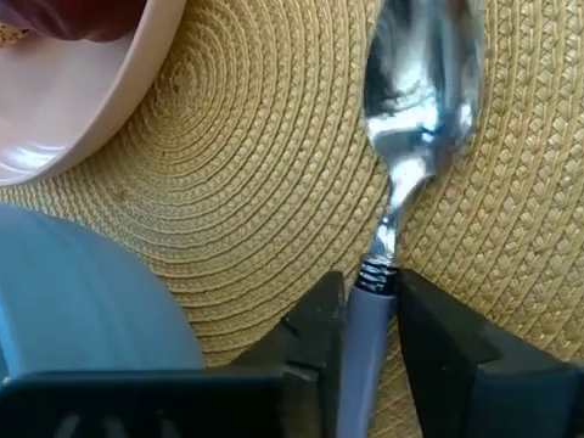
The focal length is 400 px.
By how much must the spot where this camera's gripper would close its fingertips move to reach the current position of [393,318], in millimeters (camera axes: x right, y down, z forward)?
(5, 8, -4)

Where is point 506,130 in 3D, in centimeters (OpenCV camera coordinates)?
(5.2, -2.1, 9.0)

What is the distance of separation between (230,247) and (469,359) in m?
0.094

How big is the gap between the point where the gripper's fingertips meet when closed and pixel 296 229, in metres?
0.031

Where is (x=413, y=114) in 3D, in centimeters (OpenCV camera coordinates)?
(3.1, -2.6, 9.6)

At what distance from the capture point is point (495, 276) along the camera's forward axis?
9.1 centimetres

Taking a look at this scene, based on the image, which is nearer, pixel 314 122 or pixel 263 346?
pixel 263 346

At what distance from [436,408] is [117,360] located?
69 mm

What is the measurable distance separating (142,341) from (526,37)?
11.8 cm

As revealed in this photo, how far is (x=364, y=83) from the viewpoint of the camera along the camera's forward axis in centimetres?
10.3

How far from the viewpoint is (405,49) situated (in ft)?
0.314

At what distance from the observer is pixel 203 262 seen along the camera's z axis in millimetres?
147

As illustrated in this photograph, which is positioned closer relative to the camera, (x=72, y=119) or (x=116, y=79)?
(x=116, y=79)

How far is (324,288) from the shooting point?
9.1 centimetres

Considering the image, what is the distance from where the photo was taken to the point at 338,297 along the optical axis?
0.284ft

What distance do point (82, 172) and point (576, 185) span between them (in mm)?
194

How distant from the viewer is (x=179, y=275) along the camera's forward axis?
0.152 metres

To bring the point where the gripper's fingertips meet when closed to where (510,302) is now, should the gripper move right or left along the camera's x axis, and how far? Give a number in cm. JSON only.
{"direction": "right", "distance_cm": 3.0}

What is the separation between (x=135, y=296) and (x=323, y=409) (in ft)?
0.230

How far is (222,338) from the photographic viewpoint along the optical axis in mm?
142

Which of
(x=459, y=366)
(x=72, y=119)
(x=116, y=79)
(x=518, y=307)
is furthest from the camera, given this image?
(x=72, y=119)

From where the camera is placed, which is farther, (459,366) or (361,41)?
(361,41)

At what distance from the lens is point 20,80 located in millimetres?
211

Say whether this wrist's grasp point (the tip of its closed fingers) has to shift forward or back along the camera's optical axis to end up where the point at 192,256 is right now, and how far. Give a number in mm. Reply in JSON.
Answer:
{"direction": "forward", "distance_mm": 42}

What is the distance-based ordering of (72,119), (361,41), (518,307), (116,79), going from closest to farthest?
(518,307) < (361,41) < (116,79) < (72,119)

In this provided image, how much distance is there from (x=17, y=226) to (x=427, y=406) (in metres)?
0.105

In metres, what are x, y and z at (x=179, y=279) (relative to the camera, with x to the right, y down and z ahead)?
(-0.042, 0.023, 0.154)
